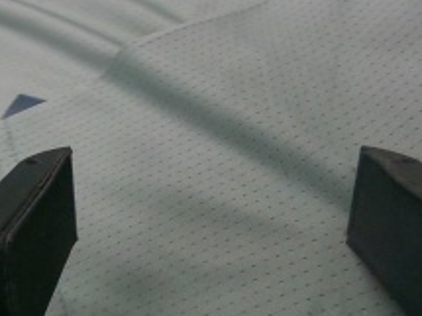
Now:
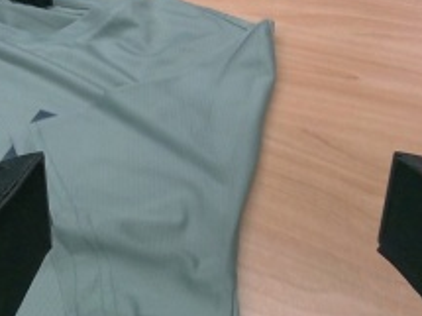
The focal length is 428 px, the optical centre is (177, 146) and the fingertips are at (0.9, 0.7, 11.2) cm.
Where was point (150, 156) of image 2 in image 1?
[205, 165]
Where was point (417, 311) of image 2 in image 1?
out of view
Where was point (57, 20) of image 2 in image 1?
out of view
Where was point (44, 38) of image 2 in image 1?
out of view
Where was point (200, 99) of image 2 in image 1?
[311, 40]
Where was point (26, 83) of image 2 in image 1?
[3, 49]
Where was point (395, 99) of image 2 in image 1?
out of view
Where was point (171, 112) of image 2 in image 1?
[251, 74]
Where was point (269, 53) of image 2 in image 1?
out of view
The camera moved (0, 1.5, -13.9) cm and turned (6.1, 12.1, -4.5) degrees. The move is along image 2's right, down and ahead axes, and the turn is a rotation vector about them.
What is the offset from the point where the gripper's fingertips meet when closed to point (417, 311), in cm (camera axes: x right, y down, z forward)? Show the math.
Match in image 1: out of view, so can't triangulate
Depth ~ 19.7 cm
Right of the camera = (x - centre x) * depth / focal length = (417 - 177) * 19.7 / 428 = 11.0 cm
Down from the camera = (y - centre y) * depth / focal length = (311 - 146) * 19.7 / 428 = 7.6 cm
Offset = (right, down, depth) - fingertips = (11.0, 7.6, 19.7) - (0.9, 0.7, 11.2) = (10.1, 6.9, 8.5) cm
Between the fingers? no
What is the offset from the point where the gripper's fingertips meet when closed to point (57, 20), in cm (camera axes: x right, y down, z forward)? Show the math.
Match in image 1: out of view, so can't triangulate
Depth ~ 33.6 cm
Right of the camera = (x - centre x) * depth / focal length = (57 - 177) * 33.6 / 428 = -9.4 cm
Down from the camera = (y - centre y) * depth / focal length = (20 - 146) * 33.6 / 428 = -9.9 cm
Offset = (right, down, depth) - fingertips = (-9.4, -9.9, 33.6) - (0.9, 0.7, 11.2) = (-10.3, -10.6, 22.4) cm
Between the fingers? no
